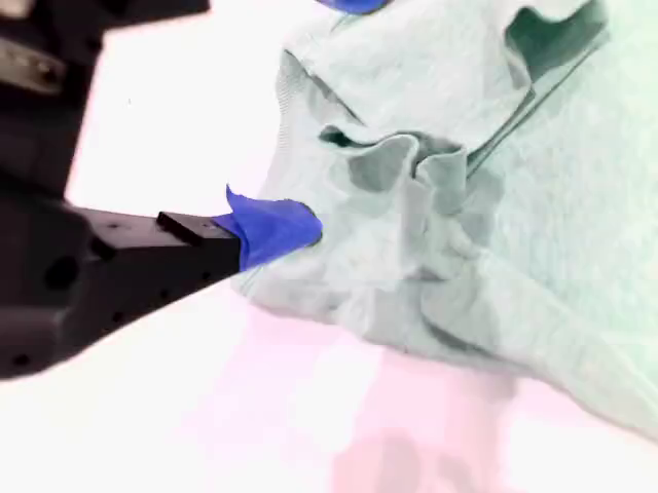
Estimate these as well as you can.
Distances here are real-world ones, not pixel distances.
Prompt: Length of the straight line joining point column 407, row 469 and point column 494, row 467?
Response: 3 centimetres

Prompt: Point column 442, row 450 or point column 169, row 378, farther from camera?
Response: Point column 169, row 378

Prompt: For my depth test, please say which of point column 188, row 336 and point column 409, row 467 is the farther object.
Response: Point column 188, row 336

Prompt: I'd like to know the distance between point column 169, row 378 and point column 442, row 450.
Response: 16 centimetres

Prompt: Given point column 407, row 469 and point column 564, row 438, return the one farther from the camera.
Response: Point column 407, row 469

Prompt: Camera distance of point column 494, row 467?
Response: 11 centimetres

